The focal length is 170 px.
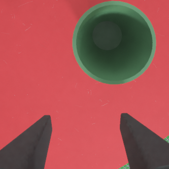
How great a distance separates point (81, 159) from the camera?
11.99 inches

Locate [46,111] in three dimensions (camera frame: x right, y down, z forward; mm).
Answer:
(-61, 45, 274)

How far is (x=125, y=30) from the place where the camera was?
198mm

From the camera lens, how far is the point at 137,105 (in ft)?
0.848

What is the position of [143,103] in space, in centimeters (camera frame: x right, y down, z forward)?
(9.2, 3.0, 25.7)

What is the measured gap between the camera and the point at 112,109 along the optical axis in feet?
0.865

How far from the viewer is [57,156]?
12.06 inches

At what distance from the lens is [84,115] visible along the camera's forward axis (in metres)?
0.271

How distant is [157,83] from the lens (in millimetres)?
244

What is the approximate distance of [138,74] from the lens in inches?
5.23

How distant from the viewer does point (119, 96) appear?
0.256m
